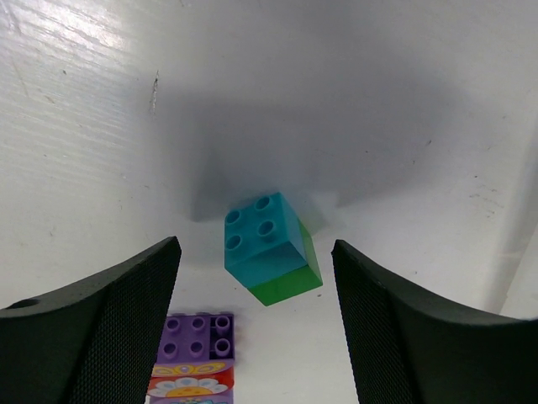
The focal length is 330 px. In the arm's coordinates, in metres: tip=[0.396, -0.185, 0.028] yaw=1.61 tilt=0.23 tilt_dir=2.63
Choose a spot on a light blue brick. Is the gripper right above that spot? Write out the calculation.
Light blue brick: at (264, 247)
Going straight down, the gripper lands at: (254, 243)
Error right in the image ≈ 0.003 m
Error up in the image ≈ 0.010 m
Image right, in the arm's axes = (cos(yaw), sin(yaw)) = (cos(1.61), sin(1.61)) = (-0.039, 0.999)
Image up, in the arm's axes = (-sin(yaw), cos(yaw)) = (-0.999, -0.039)
Move = error right × image right + error up × image up = 0.003 × (-0.039, 0.999) + 0.010 × (-0.999, -0.039) = (-0.010, 0.003) m
Goal = tip + move = (0.396, -0.185) + (-0.010, 0.003) = (0.386, -0.182) m
Distance to move = √((-0.010)² + 0.003²) = 0.010 m
Lined up (within 0.02 m)? 0.010 < 0.02, so yes
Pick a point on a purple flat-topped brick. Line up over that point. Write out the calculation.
Purple flat-topped brick: at (193, 340)
Going straight down, the gripper lands at: (254, 243)
Error right in the image ≈ -0.040 m
Error up in the image ≈ -0.090 m
Image right, in the arm's axes = (cos(yaw), sin(yaw)) = (cos(1.61), sin(1.61)) = (-0.039, 0.999)
Image up, in the arm's axes = (-sin(yaw), cos(yaw)) = (-0.999, -0.039)
Move = error right × image right + error up × image up = -0.040 × (-0.039, 0.999) + (-0.090) × (-0.999, -0.039) = (0.091, -0.036) m
Goal = tip + move = (0.396, -0.185) + (0.091, -0.036) = (0.487, -0.221) m
Distance to move = √(0.091² + (-0.036)²) = 0.098 m
Lined up before moving (within 0.02 m)? 0.098 ≥ 0.02, so no
